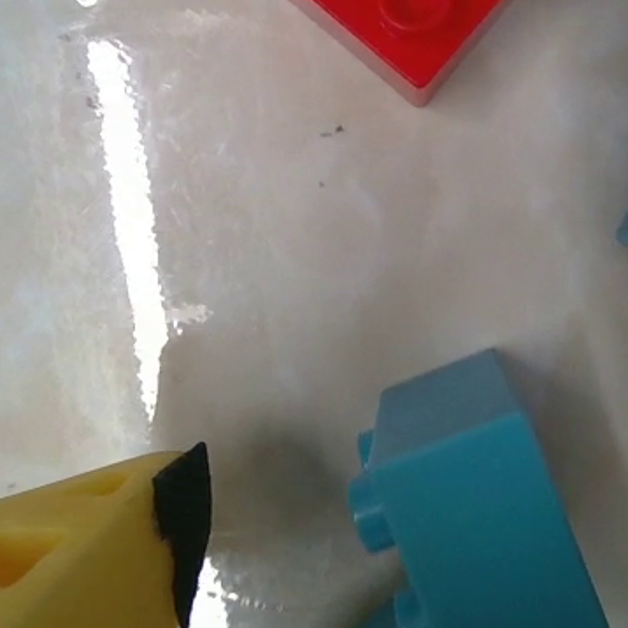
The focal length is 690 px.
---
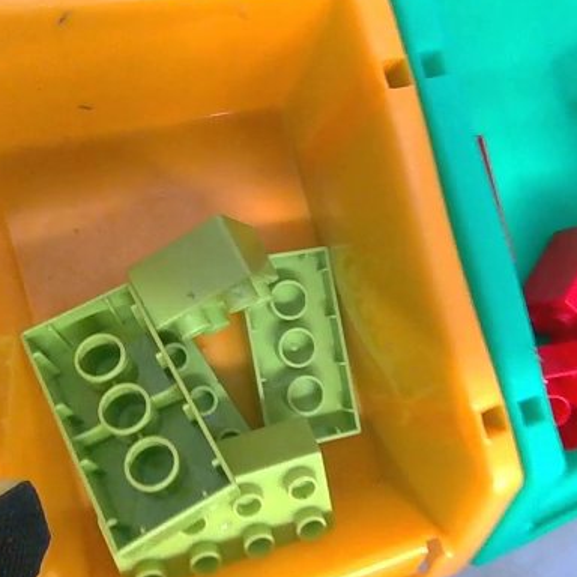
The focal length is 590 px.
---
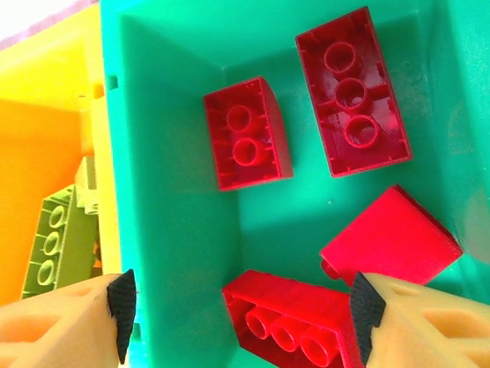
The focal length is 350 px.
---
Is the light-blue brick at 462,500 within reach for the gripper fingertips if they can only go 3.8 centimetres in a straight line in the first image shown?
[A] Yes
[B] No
A
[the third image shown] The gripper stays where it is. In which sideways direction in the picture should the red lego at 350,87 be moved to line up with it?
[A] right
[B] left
B
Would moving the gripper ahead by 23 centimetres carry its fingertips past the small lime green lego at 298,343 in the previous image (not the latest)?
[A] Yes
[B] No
A
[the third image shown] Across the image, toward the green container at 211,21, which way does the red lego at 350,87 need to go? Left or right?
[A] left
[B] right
A
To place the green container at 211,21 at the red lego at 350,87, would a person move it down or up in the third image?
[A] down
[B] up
A
